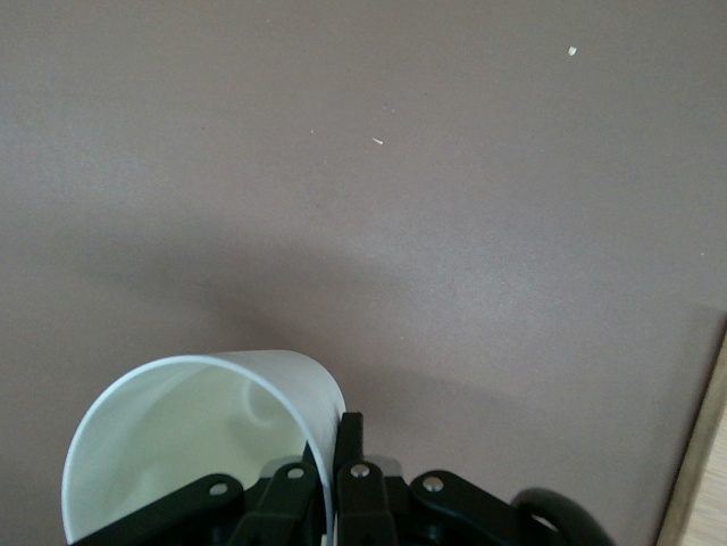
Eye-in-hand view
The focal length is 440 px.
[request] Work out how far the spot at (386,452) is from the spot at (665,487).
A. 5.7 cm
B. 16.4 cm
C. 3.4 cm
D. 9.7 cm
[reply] B. 16.4 cm
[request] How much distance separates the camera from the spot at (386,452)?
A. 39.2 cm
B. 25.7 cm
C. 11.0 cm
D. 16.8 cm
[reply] B. 25.7 cm
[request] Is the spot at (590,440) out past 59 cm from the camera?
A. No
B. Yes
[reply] A. No
